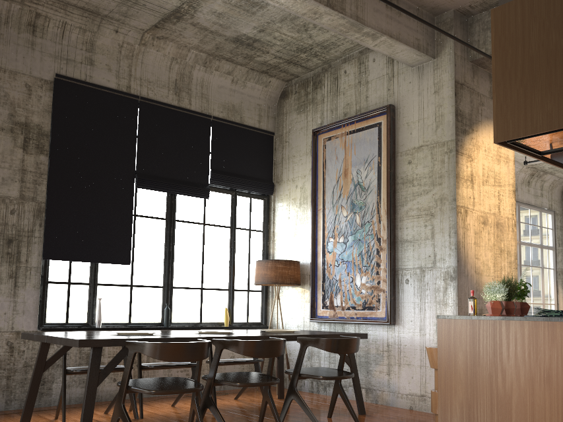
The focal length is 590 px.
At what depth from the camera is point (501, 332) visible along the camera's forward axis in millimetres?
3919

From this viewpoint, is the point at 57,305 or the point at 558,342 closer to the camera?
the point at 558,342

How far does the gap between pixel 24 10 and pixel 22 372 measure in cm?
466

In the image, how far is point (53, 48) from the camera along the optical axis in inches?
321

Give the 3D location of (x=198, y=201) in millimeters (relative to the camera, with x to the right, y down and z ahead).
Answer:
(-1319, -143, 9446)

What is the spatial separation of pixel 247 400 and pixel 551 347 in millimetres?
5352

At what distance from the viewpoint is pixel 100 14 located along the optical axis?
27.2ft

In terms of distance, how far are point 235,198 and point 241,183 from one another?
0.88ft

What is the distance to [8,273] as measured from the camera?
292 inches

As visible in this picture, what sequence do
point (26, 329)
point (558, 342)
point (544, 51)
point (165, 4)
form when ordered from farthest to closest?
point (165, 4)
point (26, 329)
point (544, 51)
point (558, 342)

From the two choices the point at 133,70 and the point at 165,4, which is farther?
the point at 133,70

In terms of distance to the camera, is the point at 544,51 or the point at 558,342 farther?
the point at 544,51

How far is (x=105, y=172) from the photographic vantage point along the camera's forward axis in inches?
331

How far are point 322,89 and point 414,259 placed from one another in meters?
3.44

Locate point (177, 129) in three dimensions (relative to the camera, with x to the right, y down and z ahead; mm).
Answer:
(-1620, -1258, 9260)

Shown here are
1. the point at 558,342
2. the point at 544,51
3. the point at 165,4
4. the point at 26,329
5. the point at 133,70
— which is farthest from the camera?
the point at 133,70

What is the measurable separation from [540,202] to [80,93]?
13287 mm

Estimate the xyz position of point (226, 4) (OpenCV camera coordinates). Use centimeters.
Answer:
(-72, -272, 791)

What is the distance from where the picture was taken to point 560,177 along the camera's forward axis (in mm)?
16912

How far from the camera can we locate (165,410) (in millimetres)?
7305

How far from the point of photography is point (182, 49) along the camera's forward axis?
9219 millimetres

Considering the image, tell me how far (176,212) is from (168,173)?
0.62 meters

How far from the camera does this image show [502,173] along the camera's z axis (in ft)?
27.0
